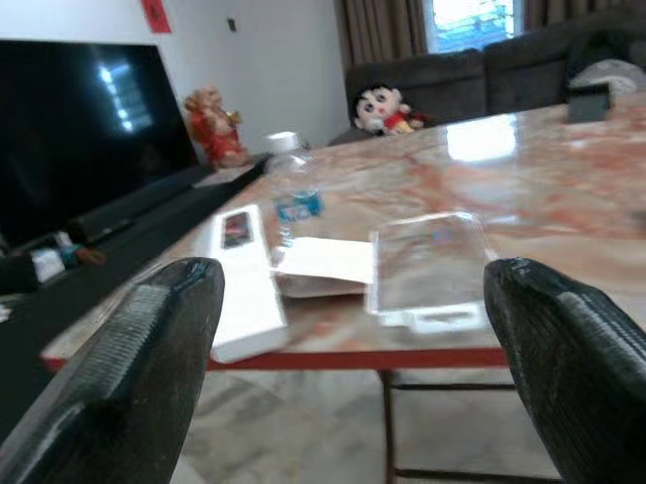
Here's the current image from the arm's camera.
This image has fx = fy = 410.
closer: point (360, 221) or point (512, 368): Point (512, 368)
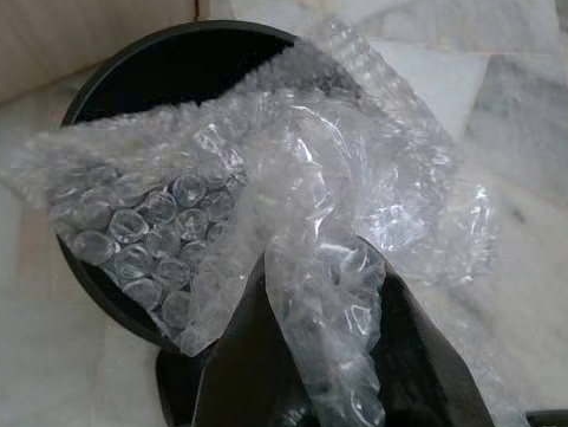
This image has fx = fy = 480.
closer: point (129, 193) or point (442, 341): Point (442, 341)
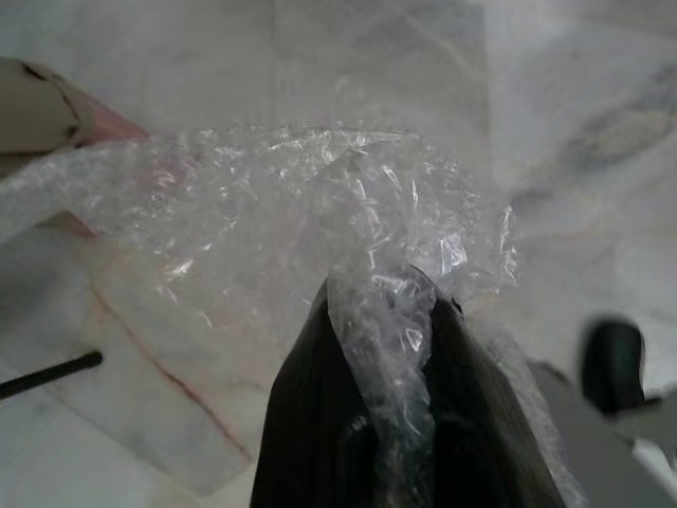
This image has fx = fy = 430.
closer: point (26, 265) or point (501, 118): Point (501, 118)
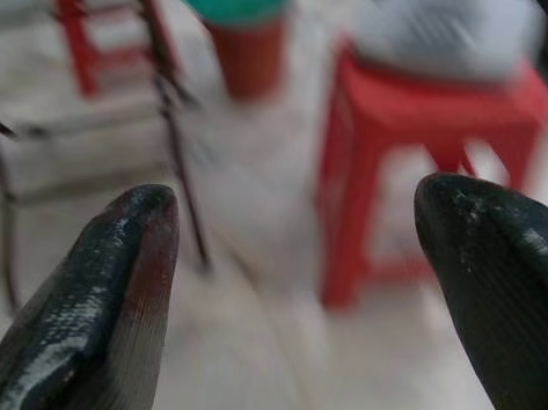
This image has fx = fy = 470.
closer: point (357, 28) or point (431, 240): Point (431, 240)
